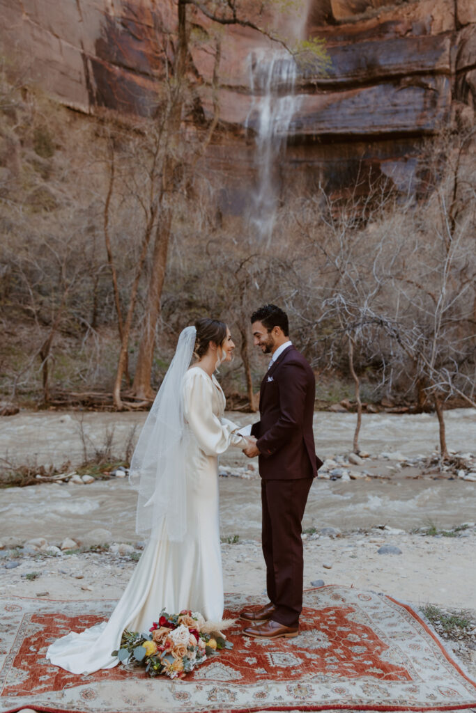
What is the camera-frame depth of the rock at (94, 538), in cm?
697.3
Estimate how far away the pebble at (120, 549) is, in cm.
626.2
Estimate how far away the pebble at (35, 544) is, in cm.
655.9
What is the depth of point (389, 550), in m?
6.00
